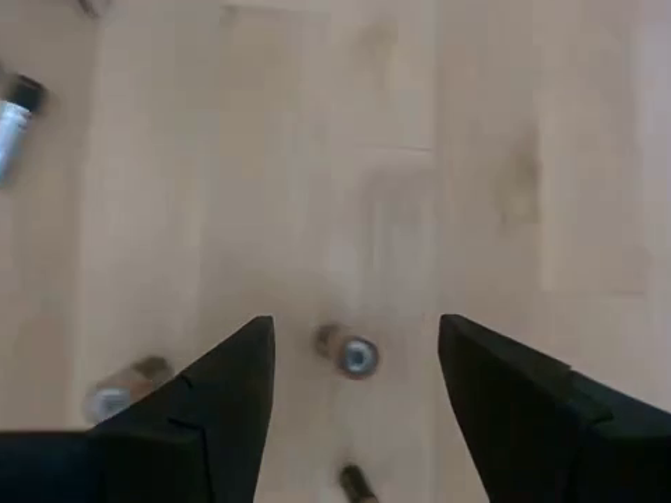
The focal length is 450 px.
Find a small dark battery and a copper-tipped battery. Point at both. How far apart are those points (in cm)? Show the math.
Small dark battery: at (354, 482), depth ≈ 17.5 cm
Copper-tipped battery: at (341, 347), depth ≈ 18.2 cm
Gap across the image ≈ 5.2 cm
Depth gap = 18.2 - 17.5 = 0.7 cm
Distance = √(gap across the image² + depth gap²) = √(5.2² + 0.7²) = 5.2 cm
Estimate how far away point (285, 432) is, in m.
0.176
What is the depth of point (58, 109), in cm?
17.8
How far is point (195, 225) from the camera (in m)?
0.181
